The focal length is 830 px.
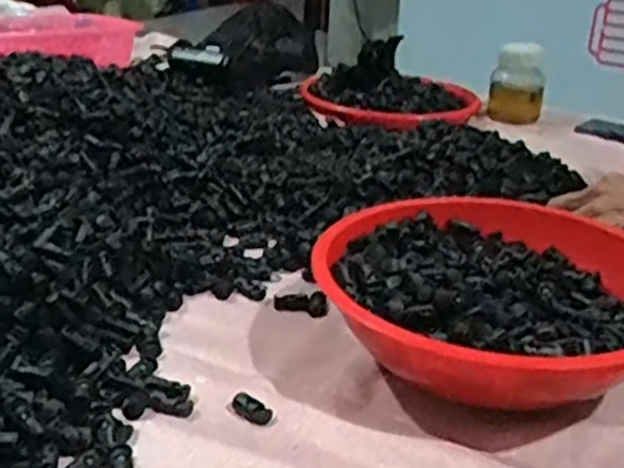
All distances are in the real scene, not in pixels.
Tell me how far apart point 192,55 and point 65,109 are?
0.420 m

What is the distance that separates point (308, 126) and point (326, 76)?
18.1cm

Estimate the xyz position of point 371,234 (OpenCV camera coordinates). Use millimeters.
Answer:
(44, 0, 603)

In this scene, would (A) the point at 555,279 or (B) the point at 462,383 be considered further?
(A) the point at 555,279

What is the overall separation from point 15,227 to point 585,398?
419mm

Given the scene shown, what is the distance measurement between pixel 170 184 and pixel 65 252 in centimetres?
19.9

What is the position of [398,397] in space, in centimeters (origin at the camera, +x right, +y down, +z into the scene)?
(5.6, 10.6, 53.7)

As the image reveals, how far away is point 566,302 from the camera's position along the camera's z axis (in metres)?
0.559

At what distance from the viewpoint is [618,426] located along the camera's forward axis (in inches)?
20.06

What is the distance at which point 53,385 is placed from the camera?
1.681 ft

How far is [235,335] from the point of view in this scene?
1.972ft

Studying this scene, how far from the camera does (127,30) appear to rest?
1255mm

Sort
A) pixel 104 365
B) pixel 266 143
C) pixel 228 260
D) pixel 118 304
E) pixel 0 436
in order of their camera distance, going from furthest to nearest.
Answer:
pixel 266 143 → pixel 228 260 → pixel 118 304 → pixel 104 365 → pixel 0 436

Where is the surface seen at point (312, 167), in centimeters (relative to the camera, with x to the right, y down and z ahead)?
(0.1, -6.7, 83.6)

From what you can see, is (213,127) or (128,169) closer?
(128,169)

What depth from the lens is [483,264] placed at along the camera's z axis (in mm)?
596

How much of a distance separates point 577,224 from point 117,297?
0.349 m

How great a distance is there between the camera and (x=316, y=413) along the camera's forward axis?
51.3 cm

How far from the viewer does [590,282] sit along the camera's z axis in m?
0.593

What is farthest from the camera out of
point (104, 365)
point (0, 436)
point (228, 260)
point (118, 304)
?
point (228, 260)

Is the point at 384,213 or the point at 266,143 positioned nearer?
the point at 384,213

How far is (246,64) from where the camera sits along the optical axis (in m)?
1.195

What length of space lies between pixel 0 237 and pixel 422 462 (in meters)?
0.350
